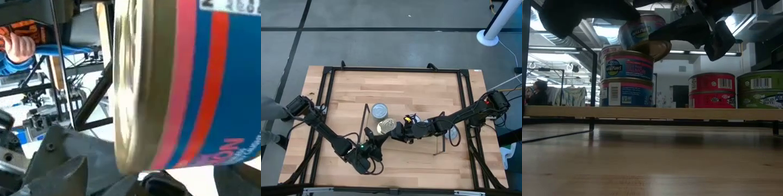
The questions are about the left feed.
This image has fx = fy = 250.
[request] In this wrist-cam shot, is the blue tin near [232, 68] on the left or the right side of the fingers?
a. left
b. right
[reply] b
